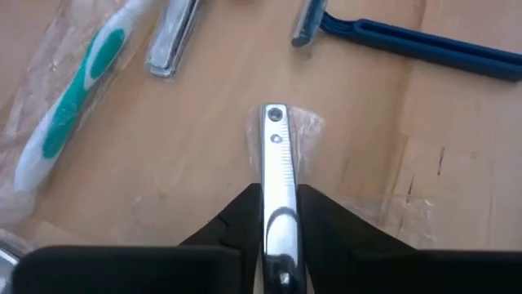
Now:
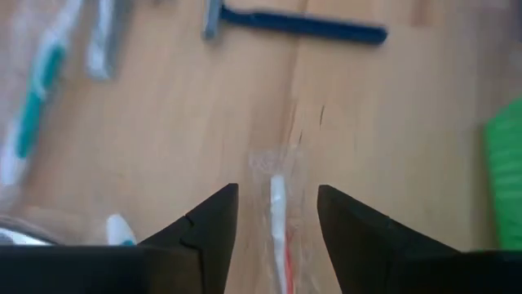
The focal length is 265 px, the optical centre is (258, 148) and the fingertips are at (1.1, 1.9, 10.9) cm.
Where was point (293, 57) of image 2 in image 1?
[402, 83]
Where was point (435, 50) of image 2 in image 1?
out of view
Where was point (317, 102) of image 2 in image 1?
[435, 144]
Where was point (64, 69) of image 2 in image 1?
[121, 58]
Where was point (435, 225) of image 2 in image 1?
out of view
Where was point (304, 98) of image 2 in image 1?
[418, 135]
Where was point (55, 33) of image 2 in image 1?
[121, 16]
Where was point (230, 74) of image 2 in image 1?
[320, 93]
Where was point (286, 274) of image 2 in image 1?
out of view
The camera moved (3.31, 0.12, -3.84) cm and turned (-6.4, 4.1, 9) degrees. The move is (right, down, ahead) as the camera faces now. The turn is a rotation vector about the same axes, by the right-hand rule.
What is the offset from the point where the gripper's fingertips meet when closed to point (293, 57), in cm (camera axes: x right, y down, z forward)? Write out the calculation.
In image 1: (402, 83)
Lens distortion: small
Corrected for the turn = (402, 83) rotated by (6.4, -4.1, -9) degrees = (369, 33)
Parallax in x = 369 − 293 = 76 px
Pixels from centre = 369 − 258 = 111 px
Depth = (focal length × move right − pixels from centre × move ahead) ÷ parallax = (265 × 3.31 − 111 × (-3.84)) ÷ 76 = (877.15 − (-426.24)) ÷ 76 = 1303.39 ÷ 76 = 17.1 cm
Right of the camera = (x − centre x) × depth ÷ focal length = (293 − 258) × 17.1 ÷ 265 = 2.3 cm
Down from the camera = (y − centre y) × depth ÷ focal length = (57 − 148) × 17.1 ÷ 265 = -5.9 cm
From the fingertips = (right, down, depth) − fingertips = (2.3, -5.9, 17.1) − (1.1, 1.9, 10.9) = (1.2, -7.8, 6.2) cm
Between the fingers? no
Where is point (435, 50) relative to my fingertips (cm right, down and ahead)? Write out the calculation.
In image 1: out of view, so can't triangulate
Depth by eye ≈ 16.8 cm
Right of the camera ≈ 11.4 cm
Down from the camera ≈ -6.3 cm
From the fingertips = (right, down, depth) − fingertips = (11.4, -6.3, 16.8) − (1.1, 1.9, 10.9) = (10.3, -8.2, 5.9) cm
Between the fingers? no
